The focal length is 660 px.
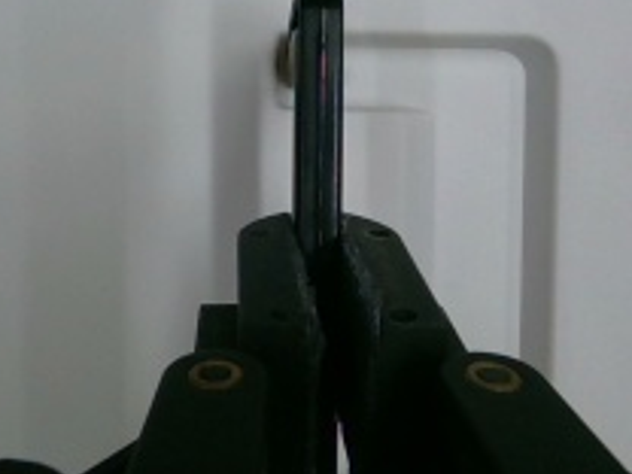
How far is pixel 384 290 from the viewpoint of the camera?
8.6cm

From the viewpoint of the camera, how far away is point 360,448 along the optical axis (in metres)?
0.081

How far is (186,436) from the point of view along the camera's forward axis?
0.062 metres

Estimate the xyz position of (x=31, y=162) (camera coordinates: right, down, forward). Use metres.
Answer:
(-0.065, -0.017, 0.145)

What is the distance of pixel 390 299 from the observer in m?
0.084

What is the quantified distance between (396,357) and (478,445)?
16mm

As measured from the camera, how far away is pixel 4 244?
0.147 meters

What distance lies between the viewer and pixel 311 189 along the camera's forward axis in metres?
0.100

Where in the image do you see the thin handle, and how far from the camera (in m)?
[314, 101], 0.098 m

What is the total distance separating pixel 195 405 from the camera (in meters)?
0.067

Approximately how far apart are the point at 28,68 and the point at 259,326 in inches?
3.88

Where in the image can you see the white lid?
(68,165)

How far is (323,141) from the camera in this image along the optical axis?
0.324ft

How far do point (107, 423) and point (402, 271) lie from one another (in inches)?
3.80

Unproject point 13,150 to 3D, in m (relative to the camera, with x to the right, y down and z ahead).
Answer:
(-0.069, -0.020, 0.143)
